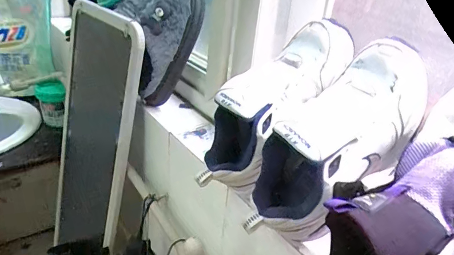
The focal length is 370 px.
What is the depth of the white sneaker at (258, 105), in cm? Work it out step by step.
Edge pixels: (331, 19), (198, 185)
True span across the line of sight ≈ 28.1 cm
Span in pixels = √((331 - 198)² + (185 - 19)²) = 213 px
Distance = focal length × true span / span in pixels = 370 × 28.1 / 213 = 48.8 cm
